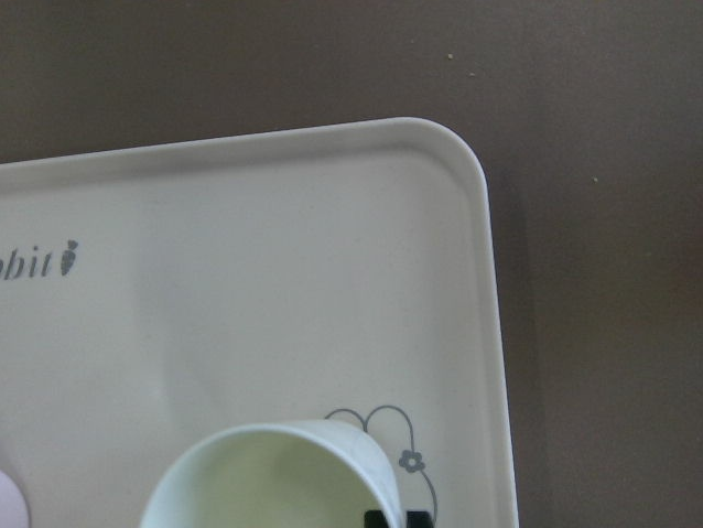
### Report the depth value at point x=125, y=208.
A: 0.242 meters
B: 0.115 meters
A

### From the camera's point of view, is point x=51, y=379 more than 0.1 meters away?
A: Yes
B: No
A

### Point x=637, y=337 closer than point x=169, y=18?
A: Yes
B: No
A

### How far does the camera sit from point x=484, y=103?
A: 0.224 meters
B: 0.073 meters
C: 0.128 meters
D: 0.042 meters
A

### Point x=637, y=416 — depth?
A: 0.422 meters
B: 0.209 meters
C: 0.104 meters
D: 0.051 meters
B

